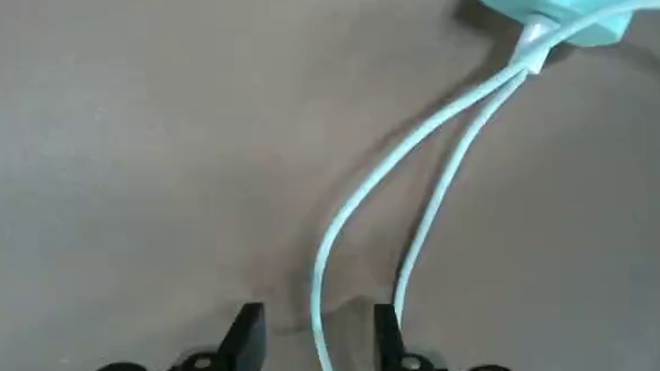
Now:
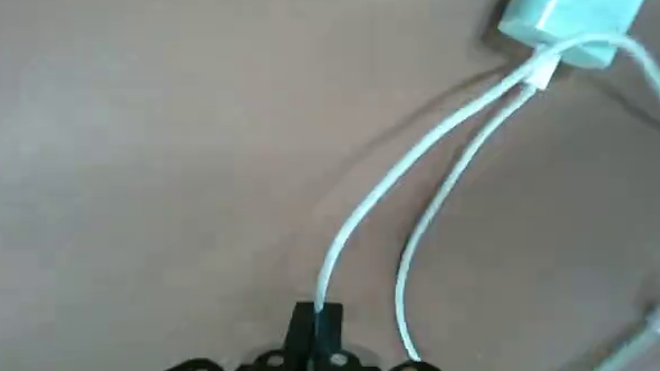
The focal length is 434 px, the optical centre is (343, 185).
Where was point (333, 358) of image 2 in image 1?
on the gripper
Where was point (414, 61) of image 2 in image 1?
[372, 49]
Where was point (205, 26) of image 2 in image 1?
[97, 5]
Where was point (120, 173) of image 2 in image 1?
out of view
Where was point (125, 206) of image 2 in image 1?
[4, 242]
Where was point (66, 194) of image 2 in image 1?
out of view
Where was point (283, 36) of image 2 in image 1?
[201, 17]
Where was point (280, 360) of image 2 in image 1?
on the gripper
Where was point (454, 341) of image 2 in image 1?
out of view
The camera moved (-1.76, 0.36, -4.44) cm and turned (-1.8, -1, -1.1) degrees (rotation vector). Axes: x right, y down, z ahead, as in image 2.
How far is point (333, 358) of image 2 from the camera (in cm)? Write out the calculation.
Same point in image 1: it moves with the camera, so can't triangulate
Depth by eye ≈ 11.1 cm
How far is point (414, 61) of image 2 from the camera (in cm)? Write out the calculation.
Same point in image 1: (372, 49)
Lens distortion: small
With the camera's turn undone = (372, 49) rotated by (1.8, 1, 1.1) degrees = (383, 34)
Parallax in x = 383 - 414 = -31 px
Pixels from centre = 383 - 343 = 40 px
Depth = (focal length · move right - pixels from centre · move ahead) / parallax = (434 · (-1.76) - 40 · (-4.44)) / (-31) = (-763.84 - (-177.6)) / (-31) = -586.24 / (-31) = 18.9 cm
